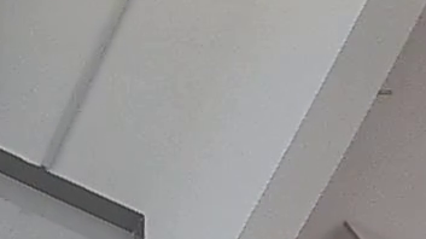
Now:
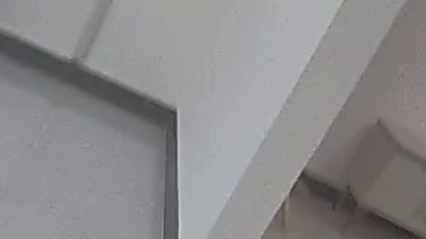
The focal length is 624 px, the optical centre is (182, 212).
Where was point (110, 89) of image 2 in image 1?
[79, 196]
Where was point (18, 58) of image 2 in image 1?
out of view
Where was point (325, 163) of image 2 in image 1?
out of view
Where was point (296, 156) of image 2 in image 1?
out of view
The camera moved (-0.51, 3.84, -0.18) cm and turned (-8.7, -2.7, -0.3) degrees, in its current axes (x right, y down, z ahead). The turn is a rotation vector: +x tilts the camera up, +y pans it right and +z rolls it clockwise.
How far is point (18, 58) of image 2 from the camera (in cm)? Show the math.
In image 1: out of view, so can't triangulate
Estimated depth ≈ 242.5 cm
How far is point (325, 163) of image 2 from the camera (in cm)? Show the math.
In image 1: out of view, so can't triangulate
Estimated depth ≈ 264.3 cm
